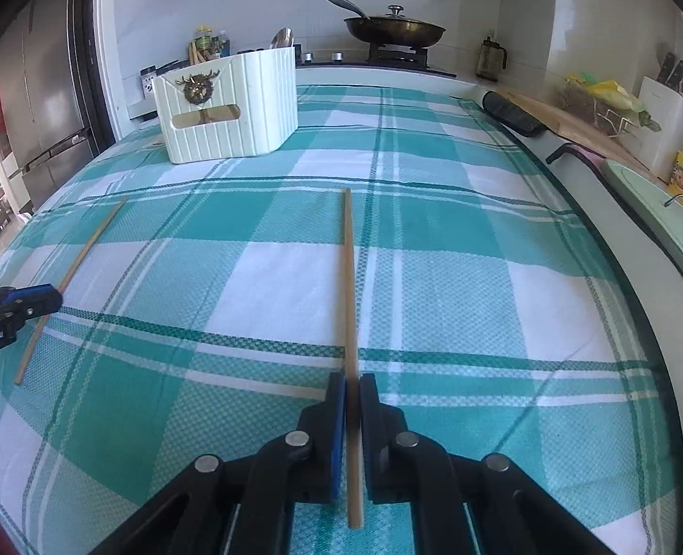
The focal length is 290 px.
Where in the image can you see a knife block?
(665, 113)

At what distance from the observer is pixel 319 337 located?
0.14 meters

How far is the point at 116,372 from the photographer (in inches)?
4.78

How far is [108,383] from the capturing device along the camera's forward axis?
11.7cm

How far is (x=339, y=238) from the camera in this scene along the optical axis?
0.642ft

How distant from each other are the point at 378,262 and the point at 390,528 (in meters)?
0.14

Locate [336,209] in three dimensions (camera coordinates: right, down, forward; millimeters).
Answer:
(-4, -52, 221)

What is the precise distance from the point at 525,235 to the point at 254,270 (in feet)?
0.68

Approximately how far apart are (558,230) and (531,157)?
171 mm

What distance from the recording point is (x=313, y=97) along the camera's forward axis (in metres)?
0.53

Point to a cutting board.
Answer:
(572,122)

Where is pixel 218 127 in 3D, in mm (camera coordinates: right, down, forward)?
(-138, -171, 278)

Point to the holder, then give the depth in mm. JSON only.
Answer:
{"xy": [227, 113], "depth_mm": 266}

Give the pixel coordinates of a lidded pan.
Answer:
(393, 29)

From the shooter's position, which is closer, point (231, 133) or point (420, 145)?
point (231, 133)

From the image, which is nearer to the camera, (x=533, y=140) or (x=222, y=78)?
(x=222, y=78)

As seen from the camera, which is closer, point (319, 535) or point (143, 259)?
point (319, 535)

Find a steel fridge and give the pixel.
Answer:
[36,94]

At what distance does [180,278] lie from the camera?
17.2 cm

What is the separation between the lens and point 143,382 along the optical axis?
119mm

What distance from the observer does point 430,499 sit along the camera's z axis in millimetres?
49

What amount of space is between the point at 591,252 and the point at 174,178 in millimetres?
432
